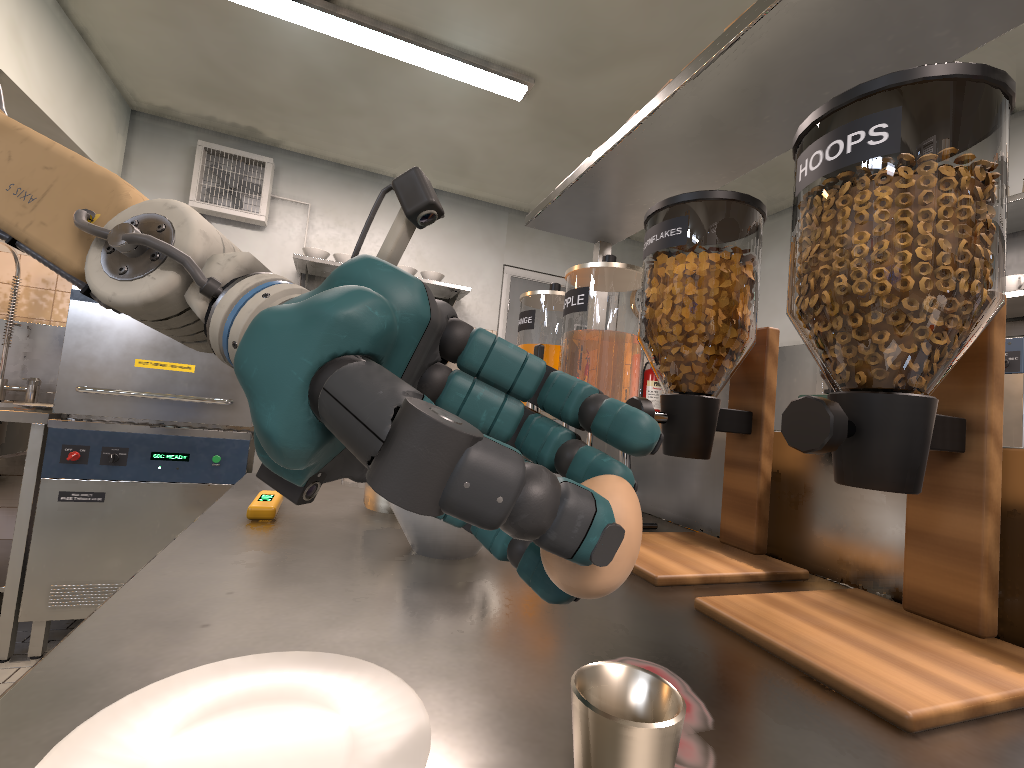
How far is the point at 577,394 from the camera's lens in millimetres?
261

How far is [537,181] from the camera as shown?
9.268 ft

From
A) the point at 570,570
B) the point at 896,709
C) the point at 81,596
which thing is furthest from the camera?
the point at 81,596

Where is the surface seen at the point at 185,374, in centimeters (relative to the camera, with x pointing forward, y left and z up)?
(190.9, 131.0, 3.8)

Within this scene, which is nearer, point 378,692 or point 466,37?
point 378,692

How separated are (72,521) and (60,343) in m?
1.078

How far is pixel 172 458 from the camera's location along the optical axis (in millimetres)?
1884

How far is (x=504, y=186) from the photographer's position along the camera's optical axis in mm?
2926

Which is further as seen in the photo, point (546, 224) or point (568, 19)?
point (568, 19)

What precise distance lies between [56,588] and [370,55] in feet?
7.744

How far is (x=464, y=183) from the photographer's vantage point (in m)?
2.937

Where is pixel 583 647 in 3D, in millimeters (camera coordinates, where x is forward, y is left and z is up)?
(331, -50, -183)

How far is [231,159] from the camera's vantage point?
262.3cm

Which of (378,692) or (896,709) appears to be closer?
(378,692)

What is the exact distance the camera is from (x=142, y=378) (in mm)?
1858

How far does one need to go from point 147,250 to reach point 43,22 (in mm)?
2466

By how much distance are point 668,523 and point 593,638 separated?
1.644 ft

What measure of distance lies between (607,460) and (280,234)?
296.2 centimetres

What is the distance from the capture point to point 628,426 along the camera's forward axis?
0.236 m

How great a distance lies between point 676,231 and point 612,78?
68.70 inches

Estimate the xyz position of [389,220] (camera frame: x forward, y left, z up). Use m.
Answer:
(2.932, 0.755, 1.007)

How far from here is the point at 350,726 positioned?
21.5cm

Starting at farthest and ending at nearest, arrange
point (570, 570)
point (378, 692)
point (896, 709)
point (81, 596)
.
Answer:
point (81, 596)
point (896, 709)
point (378, 692)
point (570, 570)
